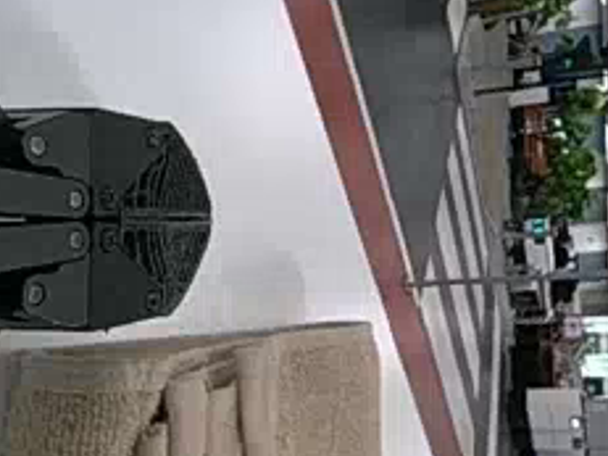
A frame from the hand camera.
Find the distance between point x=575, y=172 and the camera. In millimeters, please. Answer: Approximately 10359 millimeters
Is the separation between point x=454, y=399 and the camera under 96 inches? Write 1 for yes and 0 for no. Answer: 0
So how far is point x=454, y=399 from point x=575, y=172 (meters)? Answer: Approximately 7.425 meters
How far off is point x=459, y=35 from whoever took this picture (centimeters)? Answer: Approximately 676.7 centimeters
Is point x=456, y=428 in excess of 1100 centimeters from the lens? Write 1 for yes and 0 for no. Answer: 0
